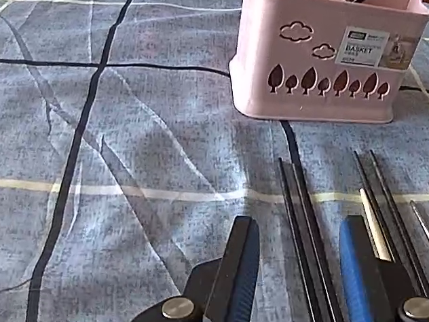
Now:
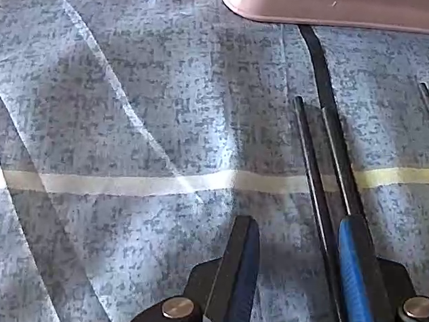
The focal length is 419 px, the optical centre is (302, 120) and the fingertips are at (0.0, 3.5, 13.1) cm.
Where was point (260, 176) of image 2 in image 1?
[259, 194]
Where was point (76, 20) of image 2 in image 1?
[151, 113]
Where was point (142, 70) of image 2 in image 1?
[193, 142]
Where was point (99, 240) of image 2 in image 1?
[175, 219]
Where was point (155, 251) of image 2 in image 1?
[206, 223]
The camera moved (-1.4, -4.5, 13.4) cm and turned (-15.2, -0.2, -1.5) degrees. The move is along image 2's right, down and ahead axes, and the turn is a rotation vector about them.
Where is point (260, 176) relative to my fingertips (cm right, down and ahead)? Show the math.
Match in image 1: (259, 194)
Lens distortion: small
Without the rotation = (259, 194) rotated by (15.2, 0.2, 1.5) degrees = (260, 81)
Parallax in y = 81 - 176 = -95 px
Pixels from centre = 81 - 120 = -39 px
Depth = (focal length * move down - pixels from centre * move ahead) / parallax = (419 * (-4.5) - (-39) * 13.4) / (-95) = (-1885.5 - (-522.6)) / (-95) = -1362.9 / (-95) = 14.3 cm
Right of the camera = (x - centre x) * depth / focal length = (260 - 302) * 14.3 / 419 = -1.4 cm
Down from the camera = (y - centre y) * depth / focal length = (176 - 120) * 14.3 / 419 = 1.9 cm
Offset = (right, down, depth) - fingertips = (-1.4, 1.9, 14.3) - (0.0, 3.5, 13.1) = (-1.4, -1.6, 1.2) cm
Between the fingers? no
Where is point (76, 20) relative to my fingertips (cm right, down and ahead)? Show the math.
Match in image 1: (151, 113)
Lens distortion: too large to triangulate
Estimated depth: about 16.5 cm
Right of the camera: about -10.2 cm
Down from the camera: about -4.5 cm
Offset = (right, down, depth) - fingertips = (-10.2, -4.5, 16.5) - (0.0, 3.5, 13.1) = (-10.2, -8.0, 3.4) cm
Between the fingers? no
